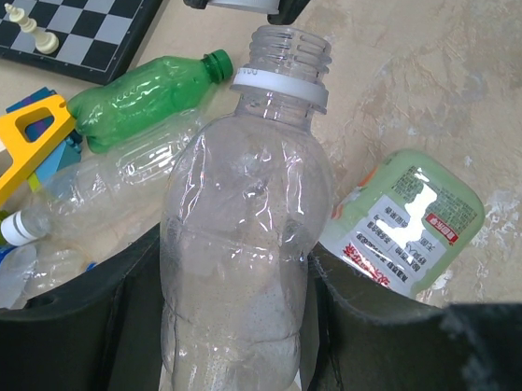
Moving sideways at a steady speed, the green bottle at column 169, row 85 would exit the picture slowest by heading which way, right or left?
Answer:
right
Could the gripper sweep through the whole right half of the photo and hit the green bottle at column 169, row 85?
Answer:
no
